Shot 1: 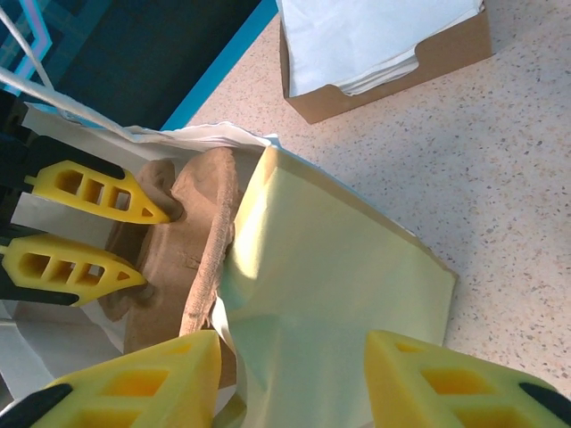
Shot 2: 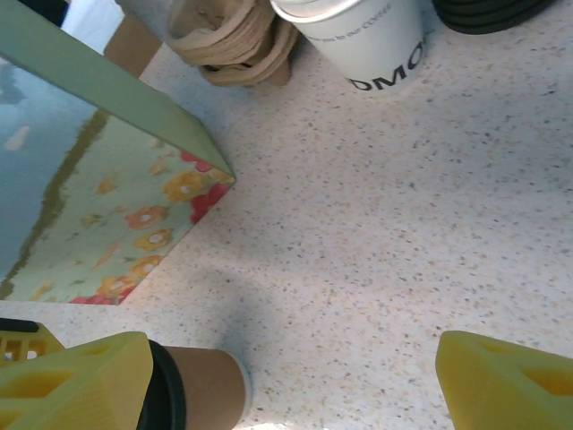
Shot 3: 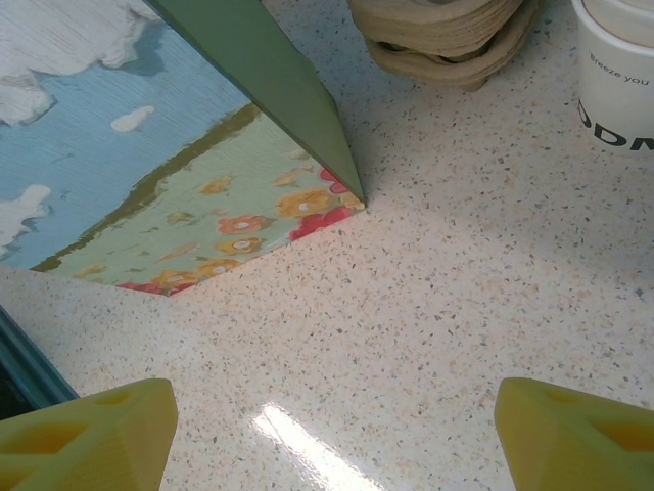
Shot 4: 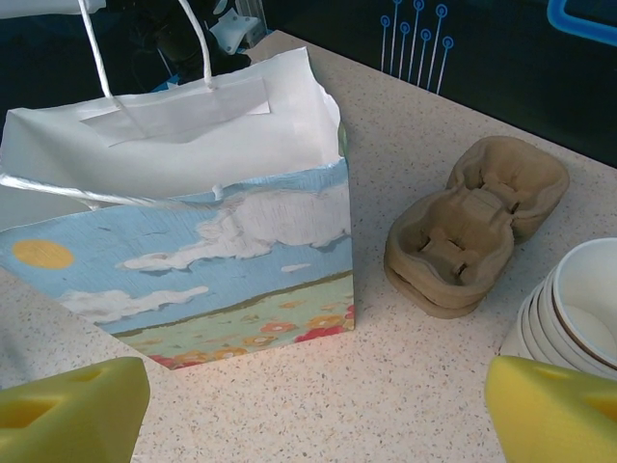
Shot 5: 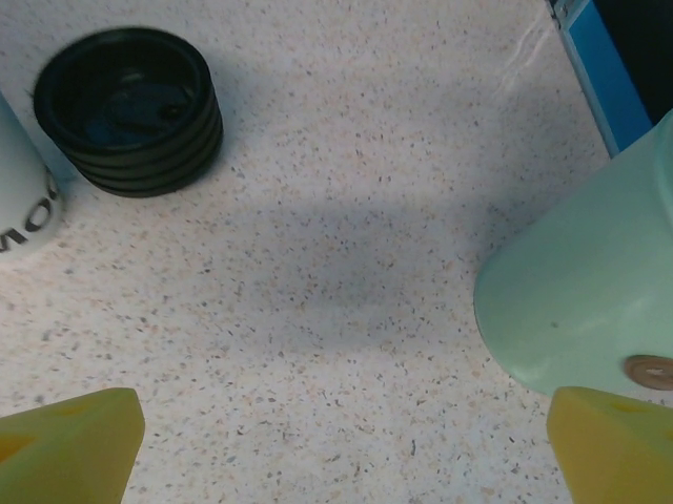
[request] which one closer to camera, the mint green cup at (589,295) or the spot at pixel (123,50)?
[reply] The mint green cup at (589,295)
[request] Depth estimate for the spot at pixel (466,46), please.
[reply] Around 35.7 centimeters
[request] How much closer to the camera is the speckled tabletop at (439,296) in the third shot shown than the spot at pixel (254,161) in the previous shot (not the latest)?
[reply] 7.1 centimeters
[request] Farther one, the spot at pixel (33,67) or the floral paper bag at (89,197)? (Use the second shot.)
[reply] The floral paper bag at (89,197)
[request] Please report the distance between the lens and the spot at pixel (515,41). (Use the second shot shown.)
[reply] Around 24.2 centimeters
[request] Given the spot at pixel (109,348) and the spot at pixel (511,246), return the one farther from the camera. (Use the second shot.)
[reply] The spot at pixel (511,246)
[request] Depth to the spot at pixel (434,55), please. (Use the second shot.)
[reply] Around 27.1 centimeters
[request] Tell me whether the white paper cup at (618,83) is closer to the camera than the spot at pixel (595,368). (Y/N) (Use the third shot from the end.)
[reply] Y
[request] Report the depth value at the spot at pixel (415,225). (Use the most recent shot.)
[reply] Around 27.6 centimeters
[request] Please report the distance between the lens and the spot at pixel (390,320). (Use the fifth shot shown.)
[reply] Around 24.7 centimeters
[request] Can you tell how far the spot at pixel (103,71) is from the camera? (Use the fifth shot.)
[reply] Around 23.5 centimeters
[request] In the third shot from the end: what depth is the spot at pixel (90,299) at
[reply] Around 42.7 centimeters
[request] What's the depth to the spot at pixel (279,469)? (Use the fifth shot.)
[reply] Around 20.6 centimeters
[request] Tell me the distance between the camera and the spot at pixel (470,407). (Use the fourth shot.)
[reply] Around 36.1 centimeters
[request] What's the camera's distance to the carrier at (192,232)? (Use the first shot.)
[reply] Around 17.7 centimeters
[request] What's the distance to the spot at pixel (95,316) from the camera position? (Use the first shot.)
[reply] Around 19.4 centimeters
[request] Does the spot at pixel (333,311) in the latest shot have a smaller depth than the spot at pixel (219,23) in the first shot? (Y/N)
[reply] Y
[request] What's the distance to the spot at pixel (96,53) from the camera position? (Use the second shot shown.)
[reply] Around 28.0 centimeters
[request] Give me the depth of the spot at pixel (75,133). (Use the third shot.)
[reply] Around 16.6 centimeters
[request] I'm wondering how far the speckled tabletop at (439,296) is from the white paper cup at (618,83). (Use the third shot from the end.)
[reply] Around 14.8 centimeters
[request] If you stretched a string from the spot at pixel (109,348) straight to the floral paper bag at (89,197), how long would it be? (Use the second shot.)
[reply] Around 23.2 centimeters
